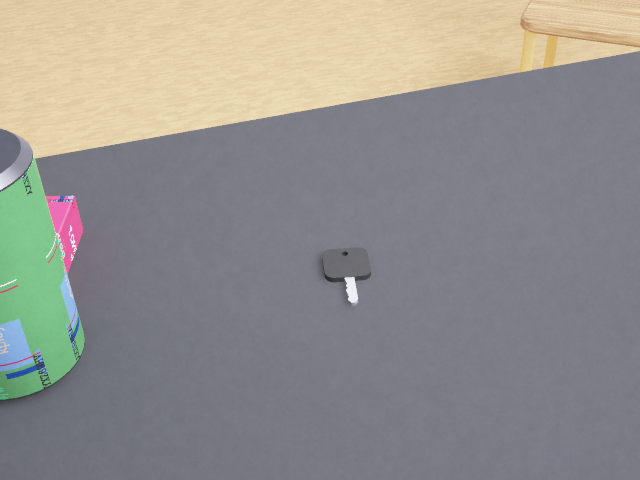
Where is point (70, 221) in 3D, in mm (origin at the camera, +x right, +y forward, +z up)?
(-150, 487, 11)

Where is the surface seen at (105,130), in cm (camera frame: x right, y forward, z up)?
(-64.2, 241.5, 32.8)

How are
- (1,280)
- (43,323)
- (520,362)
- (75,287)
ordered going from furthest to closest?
(75,287)
(520,362)
(43,323)
(1,280)

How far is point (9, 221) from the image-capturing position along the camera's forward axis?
34.6 centimetres

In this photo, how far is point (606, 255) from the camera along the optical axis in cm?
47.9

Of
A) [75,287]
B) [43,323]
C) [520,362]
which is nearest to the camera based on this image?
[43,323]

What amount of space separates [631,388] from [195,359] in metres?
0.219

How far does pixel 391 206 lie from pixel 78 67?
8.143 feet

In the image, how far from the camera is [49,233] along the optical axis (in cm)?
37.5

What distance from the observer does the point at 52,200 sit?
0.492m

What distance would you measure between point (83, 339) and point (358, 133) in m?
0.270

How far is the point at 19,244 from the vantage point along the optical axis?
0.354m

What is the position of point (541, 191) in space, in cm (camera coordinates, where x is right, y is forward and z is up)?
(14.7, 53.5, 3.2)

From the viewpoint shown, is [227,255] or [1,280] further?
[227,255]

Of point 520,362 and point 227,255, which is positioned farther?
point 227,255

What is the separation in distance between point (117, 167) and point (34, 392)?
217mm

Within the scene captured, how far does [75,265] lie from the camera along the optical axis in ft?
1.591

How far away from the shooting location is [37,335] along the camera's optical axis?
38.2 cm

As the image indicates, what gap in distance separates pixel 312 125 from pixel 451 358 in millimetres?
259

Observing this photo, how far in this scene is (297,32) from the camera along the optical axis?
2.966 m

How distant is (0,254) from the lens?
34.9 centimetres

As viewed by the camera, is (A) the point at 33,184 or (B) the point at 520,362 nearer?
(A) the point at 33,184

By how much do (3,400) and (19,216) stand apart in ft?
0.336
